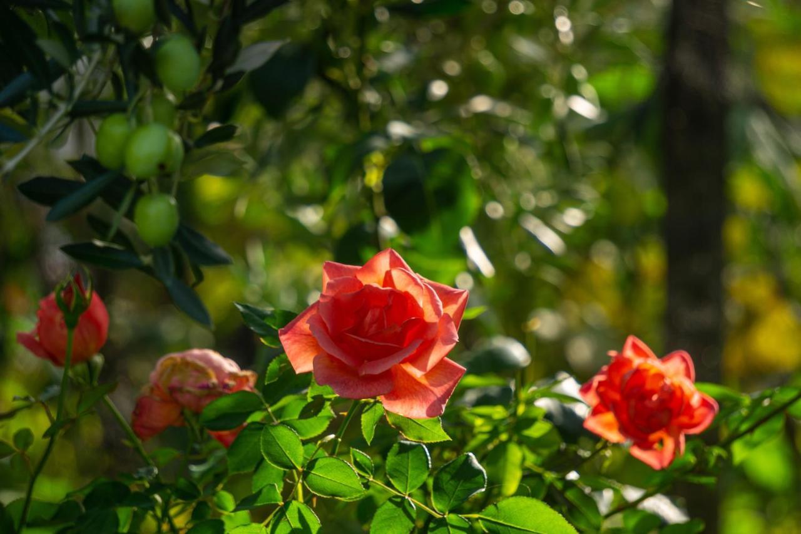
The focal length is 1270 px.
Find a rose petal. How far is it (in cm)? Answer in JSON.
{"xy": [423, 390], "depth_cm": 54.8}
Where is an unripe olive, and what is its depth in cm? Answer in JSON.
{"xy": [178, 63], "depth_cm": 61.2}
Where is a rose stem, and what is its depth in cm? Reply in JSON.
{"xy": [56, 431], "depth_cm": 60.7}
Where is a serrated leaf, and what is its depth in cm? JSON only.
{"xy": [419, 428], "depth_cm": 56.3}
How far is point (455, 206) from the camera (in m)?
0.81
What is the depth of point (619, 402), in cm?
63.7
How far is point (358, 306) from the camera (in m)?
0.56
